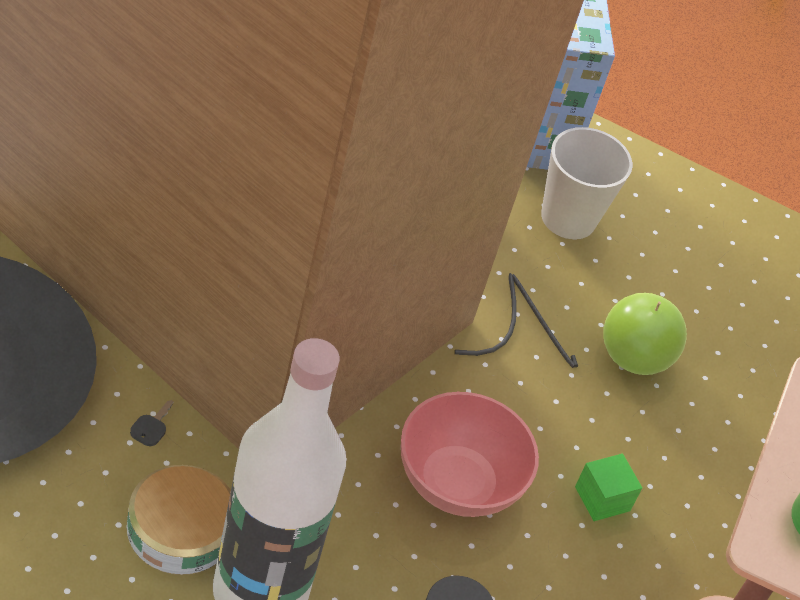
<question>Check whether the distance from the camera to the bowl @ <468, 453> is below 7 ft. Return JSON.</question>
<answer>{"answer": true}</answer>
<question>What's the distance from my viewpoint to the cube @ <608, 487> (feet)? Return JSON.</question>
<answer>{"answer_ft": 4.7}</answer>
<question>Work out which of the can @ <178, 519> and the surface at <629, 370> is closer to the camera. Return JSON.</question>
<answer>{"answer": "can @ <178, 519>"}</answer>
<question>Estimate how far from the lens the surface at <59, 255> is. Answer in feet. Return JSON.</question>
<answer>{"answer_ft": 4.8}</answer>
<question>The surface at <75, 284> — depth (feet)? Return JSON.</question>
<answer>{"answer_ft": 4.8}</answer>
<question>What depth does the camera see the surface at <56, 322> at (feet)? Return JSON.</question>
<answer>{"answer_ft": 4.8}</answer>
